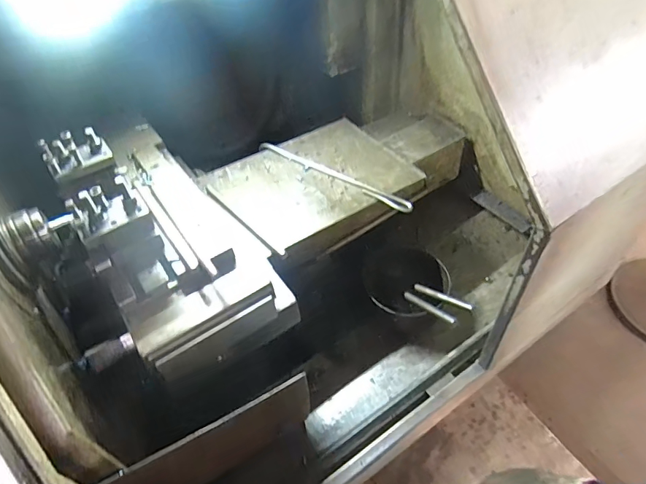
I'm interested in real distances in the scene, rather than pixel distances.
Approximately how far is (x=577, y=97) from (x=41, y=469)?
2.171 ft

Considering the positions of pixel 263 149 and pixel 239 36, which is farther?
pixel 239 36

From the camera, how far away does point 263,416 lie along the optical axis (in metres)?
0.75

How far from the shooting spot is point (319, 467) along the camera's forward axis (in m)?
0.74

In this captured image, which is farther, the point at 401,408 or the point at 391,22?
the point at 391,22

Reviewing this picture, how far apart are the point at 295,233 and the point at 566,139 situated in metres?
0.47

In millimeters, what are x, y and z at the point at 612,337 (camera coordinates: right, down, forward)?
(1150, 382, 1751)

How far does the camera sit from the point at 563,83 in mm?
513

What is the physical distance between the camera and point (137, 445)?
0.75 metres

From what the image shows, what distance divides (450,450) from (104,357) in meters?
1.10

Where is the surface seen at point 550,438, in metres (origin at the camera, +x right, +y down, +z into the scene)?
(0.727, 0.630, 1.408)

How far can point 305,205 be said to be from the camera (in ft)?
2.89

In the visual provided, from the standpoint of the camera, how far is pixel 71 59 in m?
1.03

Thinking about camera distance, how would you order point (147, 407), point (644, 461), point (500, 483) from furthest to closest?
point (644, 461) > point (147, 407) > point (500, 483)

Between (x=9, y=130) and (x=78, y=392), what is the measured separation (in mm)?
674

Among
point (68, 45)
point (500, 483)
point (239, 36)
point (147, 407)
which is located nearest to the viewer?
point (500, 483)

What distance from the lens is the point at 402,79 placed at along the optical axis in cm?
119.6

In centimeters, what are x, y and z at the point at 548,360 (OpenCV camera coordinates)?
(82.3, 43.3, 160.6)

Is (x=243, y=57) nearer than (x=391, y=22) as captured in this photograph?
No

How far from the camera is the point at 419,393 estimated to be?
0.80 m

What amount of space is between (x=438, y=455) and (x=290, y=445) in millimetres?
800

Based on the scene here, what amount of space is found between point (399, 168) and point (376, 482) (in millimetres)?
981

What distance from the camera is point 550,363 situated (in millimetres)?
1601
